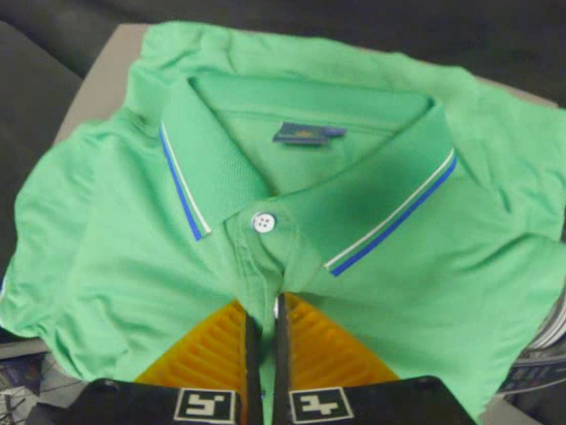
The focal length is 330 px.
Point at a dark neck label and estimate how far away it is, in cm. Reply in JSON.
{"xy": [309, 133], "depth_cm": 18.0}
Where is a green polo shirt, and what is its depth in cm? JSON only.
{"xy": [303, 226], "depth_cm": 16.0}
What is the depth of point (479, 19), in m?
0.49
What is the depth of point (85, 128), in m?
0.20
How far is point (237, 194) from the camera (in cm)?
16.9
